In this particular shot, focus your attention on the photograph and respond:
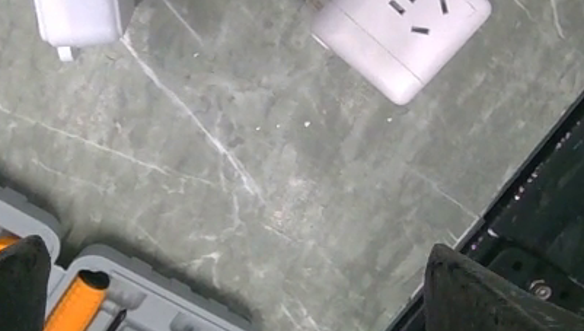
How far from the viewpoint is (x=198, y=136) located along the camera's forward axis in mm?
334

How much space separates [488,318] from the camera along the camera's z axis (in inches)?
4.18

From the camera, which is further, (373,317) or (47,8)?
(373,317)

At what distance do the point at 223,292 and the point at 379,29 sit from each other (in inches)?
7.37

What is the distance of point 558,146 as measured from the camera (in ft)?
1.175

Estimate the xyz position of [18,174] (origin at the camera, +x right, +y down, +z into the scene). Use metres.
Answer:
(-0.147, 0.005, 0.330)

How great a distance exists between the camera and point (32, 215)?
1.044 feet

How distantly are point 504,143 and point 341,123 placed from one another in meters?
0.093

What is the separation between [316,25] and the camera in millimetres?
266

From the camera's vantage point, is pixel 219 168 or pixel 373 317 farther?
pixel 373 317

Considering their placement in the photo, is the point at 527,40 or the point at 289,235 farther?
the point at 289,235

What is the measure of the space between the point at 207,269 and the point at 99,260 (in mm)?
65

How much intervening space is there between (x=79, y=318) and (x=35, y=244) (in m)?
0.222

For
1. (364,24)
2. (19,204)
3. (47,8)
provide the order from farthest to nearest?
(19,204) → (364,24) → (47,8)

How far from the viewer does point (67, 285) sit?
0.333 meters

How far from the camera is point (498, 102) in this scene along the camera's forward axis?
345mm

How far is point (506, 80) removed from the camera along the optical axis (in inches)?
13.42

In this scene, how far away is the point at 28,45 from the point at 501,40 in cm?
24.0

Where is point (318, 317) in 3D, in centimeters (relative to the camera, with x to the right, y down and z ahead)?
(1.6, 9.3, 38.7)

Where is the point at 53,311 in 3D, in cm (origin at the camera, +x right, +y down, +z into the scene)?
(-13.3, 8.1, 34.0)

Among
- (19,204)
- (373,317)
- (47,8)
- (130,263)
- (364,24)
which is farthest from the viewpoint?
(373,317)

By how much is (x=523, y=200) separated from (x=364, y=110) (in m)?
0.111

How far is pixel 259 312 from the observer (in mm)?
381
